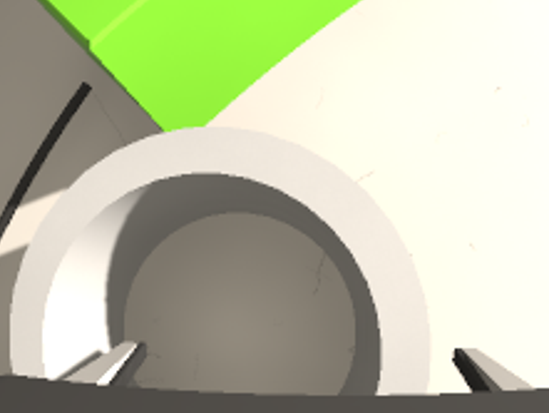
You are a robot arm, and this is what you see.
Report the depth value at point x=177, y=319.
0.133 m.
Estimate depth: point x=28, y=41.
0.161 m.
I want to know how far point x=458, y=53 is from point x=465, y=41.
0.007 m.
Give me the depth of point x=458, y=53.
0.144 m.
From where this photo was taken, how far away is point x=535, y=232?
0.130 m.
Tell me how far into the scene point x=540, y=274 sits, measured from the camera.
0.127 m.
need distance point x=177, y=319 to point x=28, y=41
0.136 m.
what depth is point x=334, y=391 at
0.125 m.
